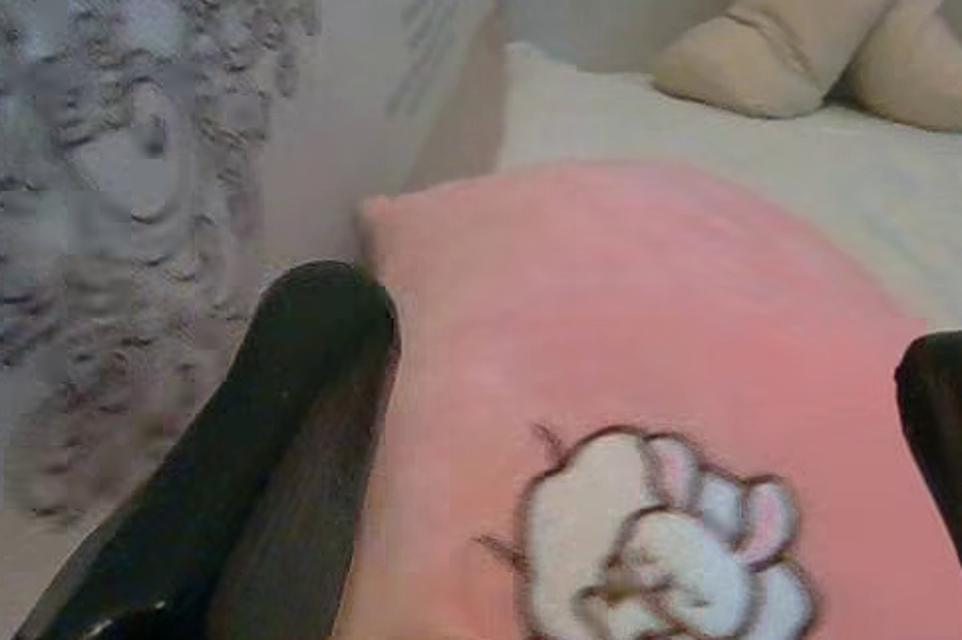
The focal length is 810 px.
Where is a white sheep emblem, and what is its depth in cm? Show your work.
Location: (666, 595)
Edge pixels: (512, 562), (806, 634)
Size in the image = √((806 − 512)² + (634 − 562)²) = 303 px
Real size ≈ 7.1 cm
Depth = focal length × real size ÷ size in the image = 810 × 7.1 ÷ 303 = 19.0 cm
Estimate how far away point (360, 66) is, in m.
0.432
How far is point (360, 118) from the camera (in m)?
0.424
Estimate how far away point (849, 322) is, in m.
0.282
